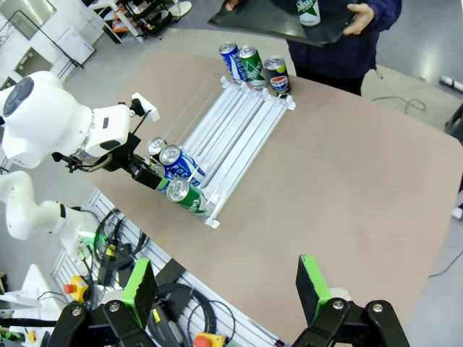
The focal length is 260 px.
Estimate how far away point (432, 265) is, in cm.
41.0
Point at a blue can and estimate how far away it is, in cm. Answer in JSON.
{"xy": [228, 48], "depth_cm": 64.9}
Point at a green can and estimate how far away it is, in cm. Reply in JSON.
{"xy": [182, 193], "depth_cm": 51.2}
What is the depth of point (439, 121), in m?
1.300
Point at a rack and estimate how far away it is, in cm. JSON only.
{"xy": [228, 136], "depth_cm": 69.1}
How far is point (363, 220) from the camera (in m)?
0.503
